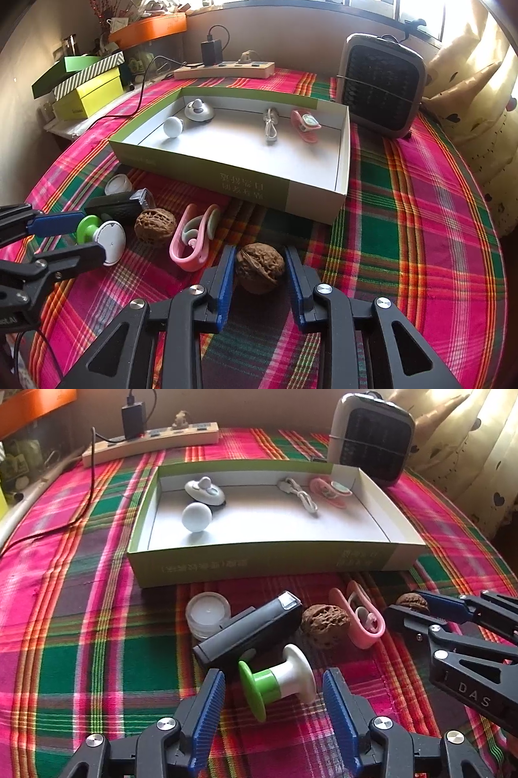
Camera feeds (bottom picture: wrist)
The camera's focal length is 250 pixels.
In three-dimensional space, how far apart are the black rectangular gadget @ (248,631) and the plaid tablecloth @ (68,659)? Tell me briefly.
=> Just about 0.130m.
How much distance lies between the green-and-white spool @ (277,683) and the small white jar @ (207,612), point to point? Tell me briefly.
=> Close to 0.059m.
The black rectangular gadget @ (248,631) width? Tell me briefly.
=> 0.023m
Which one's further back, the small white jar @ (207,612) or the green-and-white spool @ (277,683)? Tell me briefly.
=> The more distant is the small white jar.
